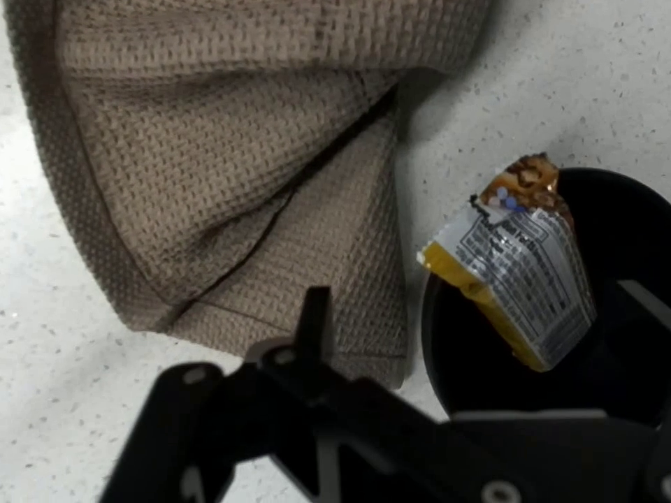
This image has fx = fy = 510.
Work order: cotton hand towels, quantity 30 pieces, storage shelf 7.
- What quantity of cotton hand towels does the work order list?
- 30 pieces
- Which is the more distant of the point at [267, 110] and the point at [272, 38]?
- The point at [267, 110]
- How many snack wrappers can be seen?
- Just one.
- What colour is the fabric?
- The fabric is brown.
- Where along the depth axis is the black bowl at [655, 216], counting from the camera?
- 7.8 inches
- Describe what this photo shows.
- A folded piece of woven cloth lies on a pale, speckled surface next to a round, dark container with a crinkled wrapper in it. Dark gripper parts reach in along the bottom of the view.
